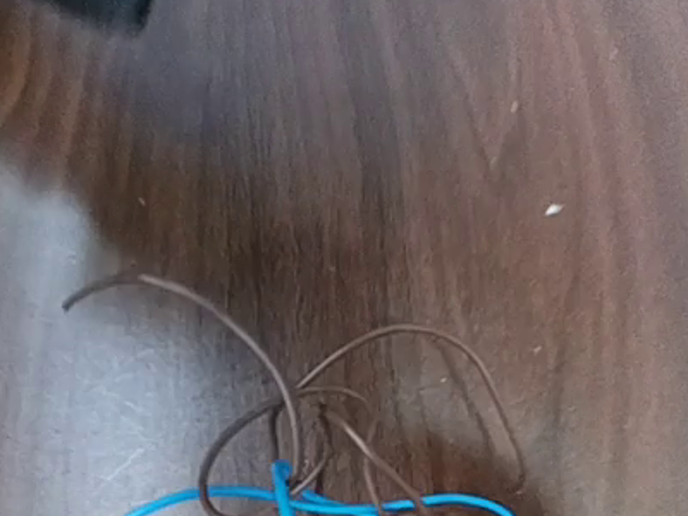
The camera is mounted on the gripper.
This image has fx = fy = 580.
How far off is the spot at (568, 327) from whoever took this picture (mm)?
~167 millimeters
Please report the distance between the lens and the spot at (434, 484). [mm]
~156 millimeters
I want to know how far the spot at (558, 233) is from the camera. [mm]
~175 millimeters
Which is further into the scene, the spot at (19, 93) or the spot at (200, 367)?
The spot at (19, 93)
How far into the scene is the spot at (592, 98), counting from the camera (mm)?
~189 millimeters
